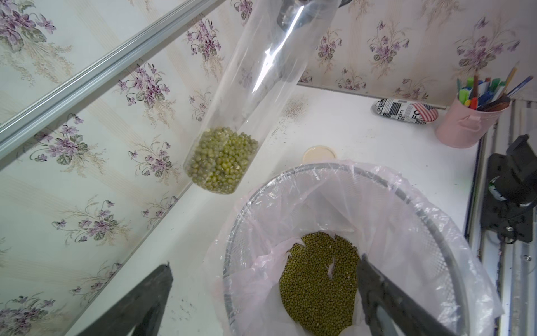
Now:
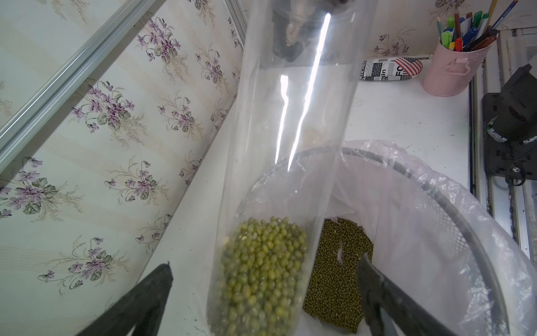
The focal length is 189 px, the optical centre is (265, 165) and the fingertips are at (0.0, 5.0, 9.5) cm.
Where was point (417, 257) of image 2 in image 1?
[403, 274]
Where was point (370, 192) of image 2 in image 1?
[371, 213]
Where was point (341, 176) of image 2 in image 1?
[349, 193]
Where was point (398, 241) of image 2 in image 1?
[389, 258]
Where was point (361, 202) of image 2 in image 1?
[361, 221]
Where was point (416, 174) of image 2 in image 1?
[414, 201]
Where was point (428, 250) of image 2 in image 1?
[413, 270]
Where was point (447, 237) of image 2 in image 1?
[431, 260]
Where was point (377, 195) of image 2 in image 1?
[377, 216]
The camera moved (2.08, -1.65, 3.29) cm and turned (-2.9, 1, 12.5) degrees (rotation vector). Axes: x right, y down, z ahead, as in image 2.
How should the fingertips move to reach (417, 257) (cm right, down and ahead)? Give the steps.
Match in image 1: (403, 274)
Lens distortion: small
With the camera's turn undone = (403, 274) rotated by (2.9, -1, -12.5) degrees = (413, 230)
Shift in y = 230 - 257 = -27 px
Pixels from centre = 230 - 165 = 65 px
Depth = (focal length × move down - pixels from centre × move ahead) / shift = (189 × (-1.65) - 65 × 3.29) / (-27) = (-311.85 - 213.85) / (-27) = -525.7 / (-27) = 19.5 cm
Right of the camera ≈ 15.8 cm
Down from the camera ≈ 8.9 cm
From the fingertips = (right, down, depth) - fingertips = (15.8, 8.9, 19.5) - (0.0, 5.0, 9.5) = (15.8, 3.9, 10.0) cm
Between the fingers? no
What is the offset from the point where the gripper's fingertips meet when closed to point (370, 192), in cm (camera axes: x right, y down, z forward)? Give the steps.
Match in image 1: (371, 213)
Lens distortion: small, but non-square pixels can throw off triangulation
Estimated depth ≈ 22.9 cm
Right of the camera ≈ 12.8 cm
Down from the camera ≈ 3.1 cm
From the fingertips = (right, down, depth) - fingertips = (12.8, 3.1, 22.9) - (0.0, 5.0, 9.5) = (12.8, -1.9, 13.4) cm
Between the fingers? no
